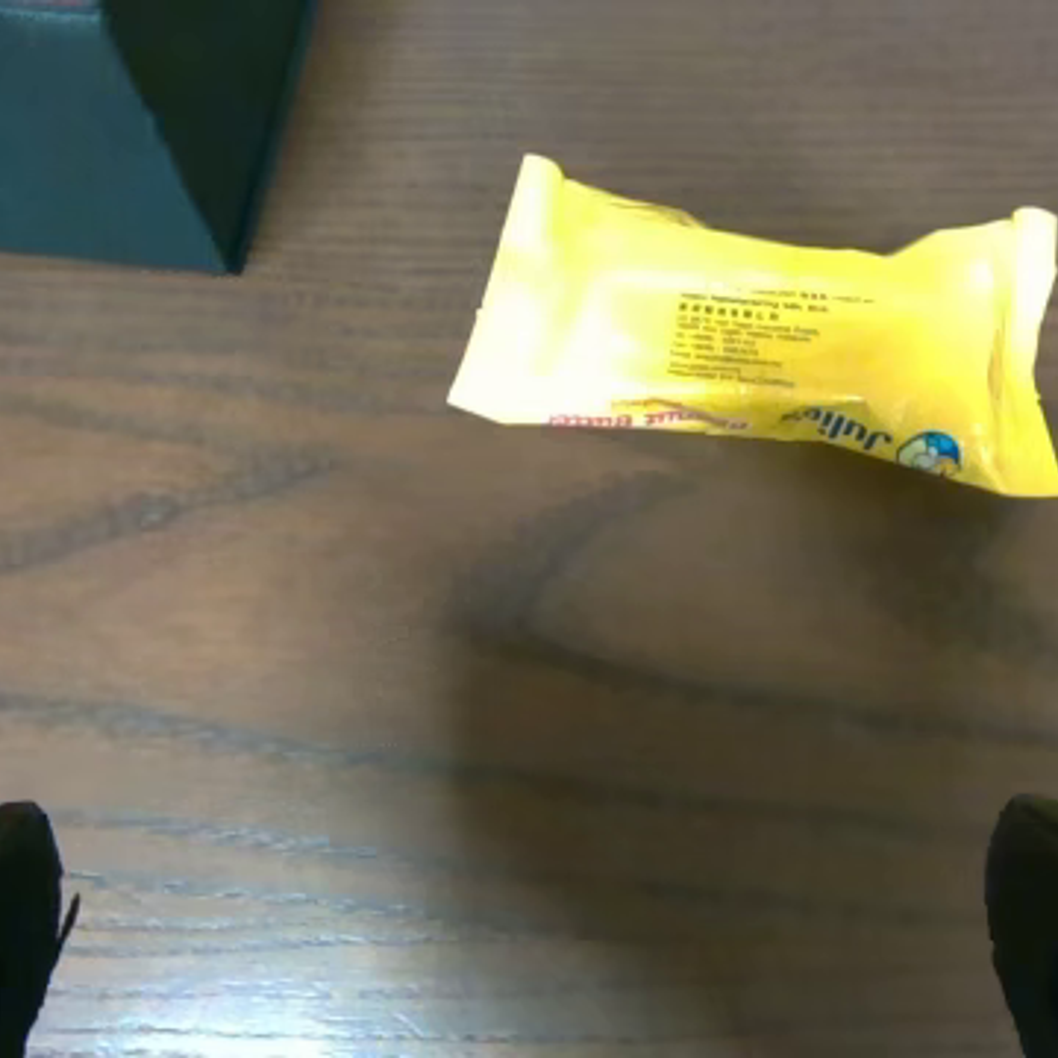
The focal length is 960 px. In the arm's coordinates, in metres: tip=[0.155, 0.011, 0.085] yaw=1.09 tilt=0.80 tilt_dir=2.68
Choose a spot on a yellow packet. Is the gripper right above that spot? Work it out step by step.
Yellow packet: pixel (665, 324)
Where the gripper would land: (521, 883)
Offset right in the picture ~ 0.032 m
Offset up in the picture ~ 0.111 m
Picture right, in the arm's axes = (cos(yaw), sin(yaw)) = (cos(1.09), sin(1.09)) = (0.462, 0.887)
Picture up, in the arm's axes = (-sin(yaw), cos(yaw)) = (-0.887, 0.462)
Move = offset right * picture right + offset up * picture up = 0.032 * (0.462, 0.887) + 0.111 * (-0.887, 0.462) = (-0.084, 0.080) m
New position = tip + move = (0.155, 0.011) + (-0.084, 0.080) = (0.071, 0.091) m
Length of the move = sqrt((-0.084)**2 + 0.080**2) = 0.116 m
Lined up (within 0.02 m)? 0.116 >= 0.02, so no
